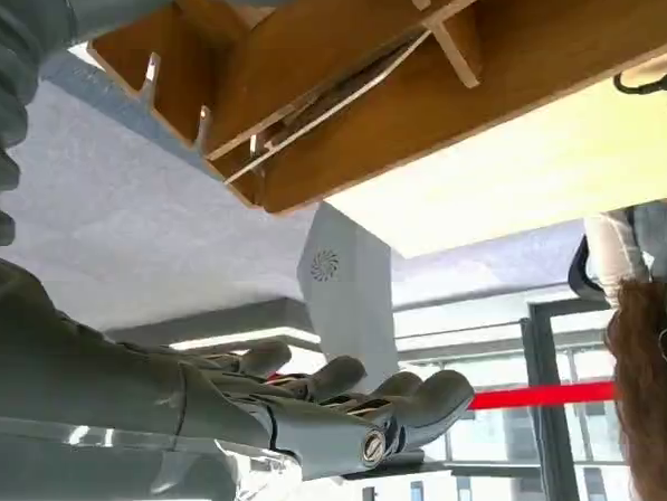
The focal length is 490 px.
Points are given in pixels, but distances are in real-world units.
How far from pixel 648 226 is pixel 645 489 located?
0.37 metres

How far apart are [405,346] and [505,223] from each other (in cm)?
388.9

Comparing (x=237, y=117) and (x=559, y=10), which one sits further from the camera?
(x=237, y=117)

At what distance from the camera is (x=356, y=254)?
1.36m

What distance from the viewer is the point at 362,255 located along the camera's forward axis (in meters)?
1.38

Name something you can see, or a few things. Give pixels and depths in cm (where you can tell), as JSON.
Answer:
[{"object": "box", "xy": [369, 90]}, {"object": "stand", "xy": [345, 279], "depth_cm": 133.8}]

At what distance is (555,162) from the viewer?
413 mm

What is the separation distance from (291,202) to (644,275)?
0.75 meters

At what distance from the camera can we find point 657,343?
2.025 feet

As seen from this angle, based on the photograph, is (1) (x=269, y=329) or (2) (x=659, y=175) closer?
(2) (x=659, y=175)

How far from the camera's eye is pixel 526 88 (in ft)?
0.44

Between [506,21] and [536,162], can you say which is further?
[536,162]

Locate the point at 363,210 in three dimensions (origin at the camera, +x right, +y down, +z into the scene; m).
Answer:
(0.032, -0.042, 0.512)

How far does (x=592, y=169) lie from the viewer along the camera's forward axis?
0.42 metres

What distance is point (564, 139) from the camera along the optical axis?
14.93 inches

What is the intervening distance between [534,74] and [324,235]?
129.8 centimetres

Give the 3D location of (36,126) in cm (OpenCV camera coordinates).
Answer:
(-109.5, -45.5, 177.9)

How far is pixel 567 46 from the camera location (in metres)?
0.13
